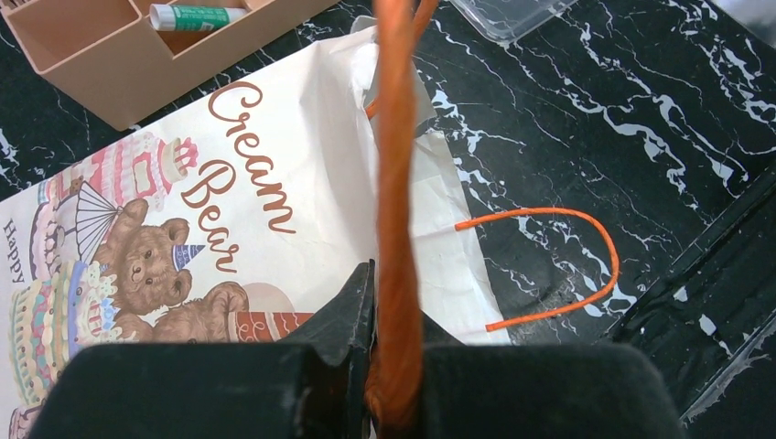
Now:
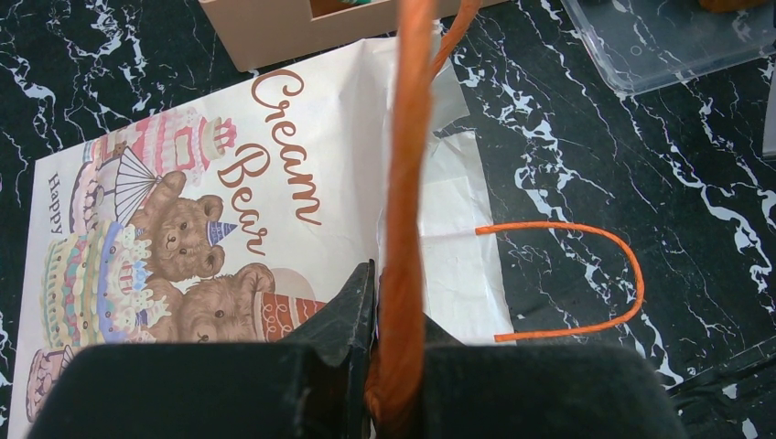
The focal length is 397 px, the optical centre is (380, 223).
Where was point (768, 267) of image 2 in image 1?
[681, 167]
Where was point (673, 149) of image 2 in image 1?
[567, 82]
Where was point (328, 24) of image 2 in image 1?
[193, 57]
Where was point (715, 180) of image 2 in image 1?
[612, 100]
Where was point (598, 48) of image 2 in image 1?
[468, 5]
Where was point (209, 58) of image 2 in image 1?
[83, 126]
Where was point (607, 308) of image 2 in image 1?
[548, 254]
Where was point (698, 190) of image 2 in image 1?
[600, 114]
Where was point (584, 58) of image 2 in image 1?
[459, 19]
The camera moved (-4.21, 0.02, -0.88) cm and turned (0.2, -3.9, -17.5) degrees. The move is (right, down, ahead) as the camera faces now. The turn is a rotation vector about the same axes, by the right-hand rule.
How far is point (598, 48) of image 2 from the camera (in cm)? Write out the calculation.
In image 1: (468, 5)
Lens distortion: small
With the camera's turn undone = (468, 5) rotated by (-0.2, 3.9, 17.5) degrees = (559, 43)
Shift in x = 559 - 598 = -39 px
Pixels from centre = 559 - 380 = 179 px
Depth = (focal length * move right - pixels from centre * move ahead) / shift = (397 * (-4.21) - 179 * (-0.88)) / (-39) = (-1671.37 - (-157.52)) / (-39) = -1513.85 / (-39) = 38.8 cm
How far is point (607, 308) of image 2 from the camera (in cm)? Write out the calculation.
In image 1: (548, 254)
Lens distortion: small
With the camera's turn undone = (548, 254) rotated by (-0.2, 3.9, 17.5) degrees = (562, 311)
Shift in x = 562 - 607 = -45 px
Pixels from centre = 562 - 380 = 182 px
Depth = (focal length * move right - pixels from centre * move ahead) / shift = (397 * (-4.21) - 182 * (-0.88)) / (-45) = (-1671.37 - (-160.16)) / (-45) = -1511.21 / (-45) = 33.6 cm
